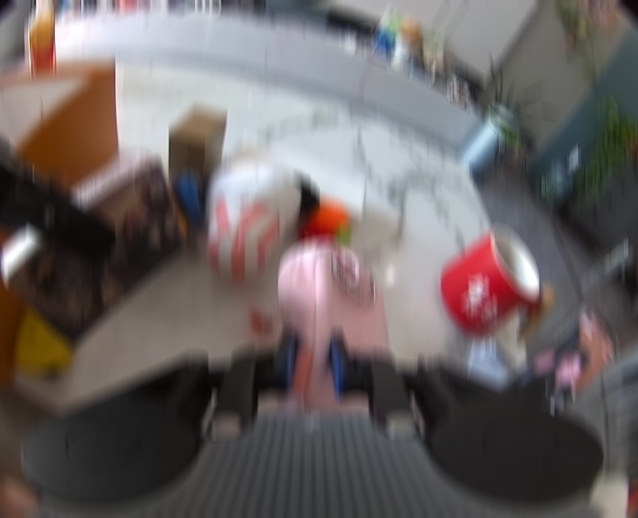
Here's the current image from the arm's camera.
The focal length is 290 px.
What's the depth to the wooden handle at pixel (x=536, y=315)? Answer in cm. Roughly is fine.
27 centimeters

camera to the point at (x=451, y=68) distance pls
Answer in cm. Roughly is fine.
142 centimeters

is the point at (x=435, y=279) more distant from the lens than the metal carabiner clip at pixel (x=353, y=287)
Yes

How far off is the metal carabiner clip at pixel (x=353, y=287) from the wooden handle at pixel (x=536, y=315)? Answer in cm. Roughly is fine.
26 centimeters

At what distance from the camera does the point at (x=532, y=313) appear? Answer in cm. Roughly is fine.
27 centimeters

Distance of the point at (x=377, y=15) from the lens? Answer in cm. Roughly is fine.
125 centimeters

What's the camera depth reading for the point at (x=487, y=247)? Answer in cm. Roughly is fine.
26 centimeters

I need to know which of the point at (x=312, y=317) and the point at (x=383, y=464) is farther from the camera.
The point at (x=312, y=317)

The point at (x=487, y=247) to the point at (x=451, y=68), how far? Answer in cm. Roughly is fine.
182 centimeters

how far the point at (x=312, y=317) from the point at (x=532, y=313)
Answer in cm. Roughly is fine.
28 centimeters

